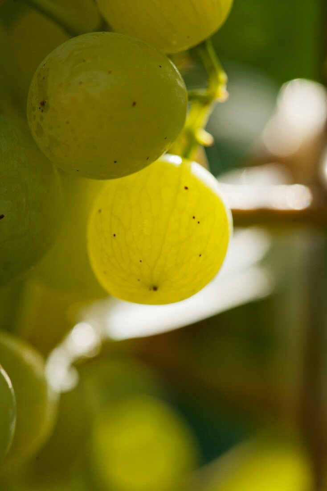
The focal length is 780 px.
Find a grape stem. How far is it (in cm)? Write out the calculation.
Pixel: (202, 104)
Edge pixels: (187, 158), (210, 40)
Size in the image = √((210 − 187)² + (158 − 40)²) = 120 px
Actual size ≈ 1.4 cm
Depth = focal length × actual size ÷ size in the image = 780 × 1.4 ÷ 120 = 9.1 cm
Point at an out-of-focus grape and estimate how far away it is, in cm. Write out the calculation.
Pixel: (73, 243)
Edge pixels: (69, 293), (79, 177)
Size in the image = √((79 − 69)² + (293 − 177)²) = 116 px
Actual size ≈ 1.5 cm
Depth = focal length × actual size ÷ size in the image = 780 × 1.5 ÷ 116 = 10.1 cm
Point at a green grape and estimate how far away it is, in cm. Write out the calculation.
Pixel: (105, 104)
Edge pixels: (27, 114), (186, 94)
Size in the image = √((186 − 27)² + (114 − 94)²) = 160 px
Actual size ≈ 1.6 cm
Depth = focal length × actual size ÷ size in the image = 780 × 1.6 ÷ 160 = 7.8 cm
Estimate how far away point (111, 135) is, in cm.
7.8
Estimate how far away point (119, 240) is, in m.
0.09
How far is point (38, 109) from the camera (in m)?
0.08
